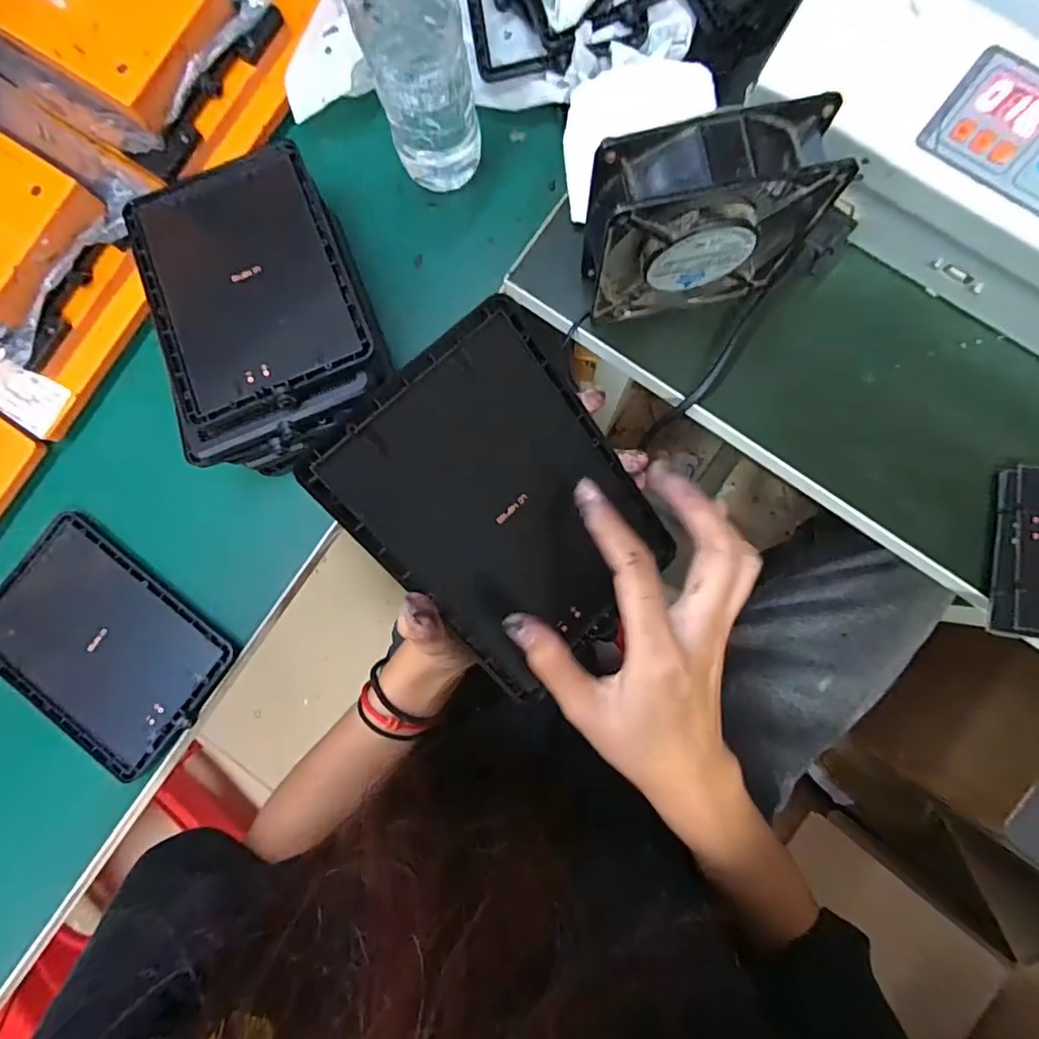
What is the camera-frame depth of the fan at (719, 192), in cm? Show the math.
Edges: (583, 238), (860, 168)
Actual span across the view ≈ 16.4 cm
Span in pixels = √((860 - 583)² + (238 - 168)²) = 286 px
Focal length ≈ 530 px
Depth = focal length × actual span / span in pixels = 530 × 16.4 / 286 = 30.4 cm
